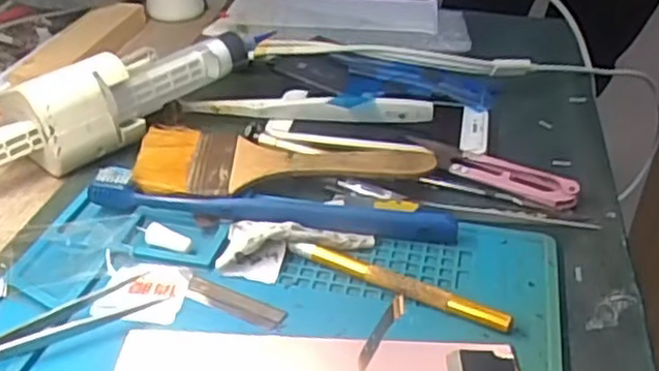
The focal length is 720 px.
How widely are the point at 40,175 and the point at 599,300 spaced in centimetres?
30.7

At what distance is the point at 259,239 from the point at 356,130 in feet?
0.437

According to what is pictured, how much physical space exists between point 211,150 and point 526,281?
18.6cm

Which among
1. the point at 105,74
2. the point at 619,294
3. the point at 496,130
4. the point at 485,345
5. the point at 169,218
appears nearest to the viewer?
the point at 485,345

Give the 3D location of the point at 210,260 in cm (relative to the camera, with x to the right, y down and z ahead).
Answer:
(-5.6, 3.6, 33.9)

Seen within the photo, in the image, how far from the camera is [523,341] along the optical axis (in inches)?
11.87

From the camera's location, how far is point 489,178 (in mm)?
402

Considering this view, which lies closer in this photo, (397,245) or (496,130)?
(397,245)

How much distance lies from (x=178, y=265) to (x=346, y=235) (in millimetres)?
82

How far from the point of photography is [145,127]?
0.425m

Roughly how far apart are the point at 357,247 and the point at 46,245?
5.91 inches

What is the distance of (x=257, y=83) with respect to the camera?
1.655 feet

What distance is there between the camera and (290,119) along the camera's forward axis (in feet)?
1.491

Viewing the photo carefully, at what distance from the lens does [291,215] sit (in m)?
0.358

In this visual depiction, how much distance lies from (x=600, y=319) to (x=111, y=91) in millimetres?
280

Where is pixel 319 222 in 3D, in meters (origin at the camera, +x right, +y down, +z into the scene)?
(-0.005, 0.019, 0.359)

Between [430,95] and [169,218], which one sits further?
[430,95]

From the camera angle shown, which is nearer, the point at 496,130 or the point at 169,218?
the point at 169,218

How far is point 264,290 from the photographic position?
32.5cm

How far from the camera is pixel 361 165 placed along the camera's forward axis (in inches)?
15.59

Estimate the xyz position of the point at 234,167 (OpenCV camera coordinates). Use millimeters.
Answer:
(-52, -9, 395)

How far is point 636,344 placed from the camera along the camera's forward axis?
30.5cm

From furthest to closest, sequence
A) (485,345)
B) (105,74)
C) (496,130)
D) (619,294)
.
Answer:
(496,130) → (105,74) → (619,294) → (485,345)
